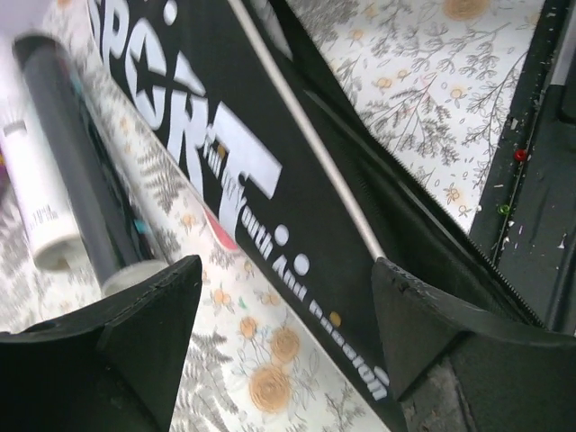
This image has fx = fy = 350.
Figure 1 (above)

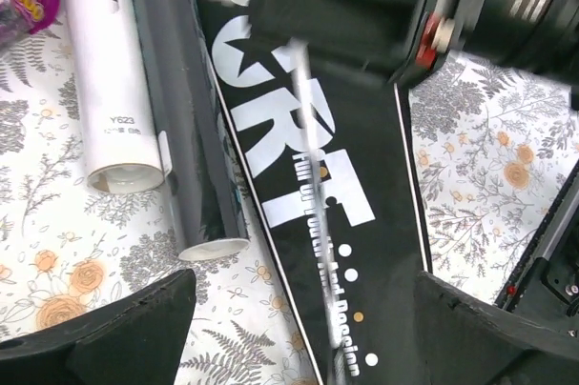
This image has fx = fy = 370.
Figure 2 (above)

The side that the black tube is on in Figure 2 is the left.
